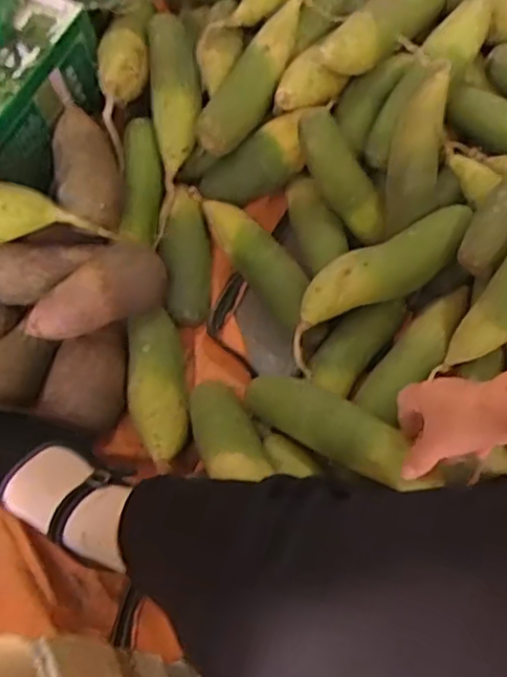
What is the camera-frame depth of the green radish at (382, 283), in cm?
66.5
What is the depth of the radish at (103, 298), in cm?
64.2
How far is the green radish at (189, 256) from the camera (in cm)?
71.7
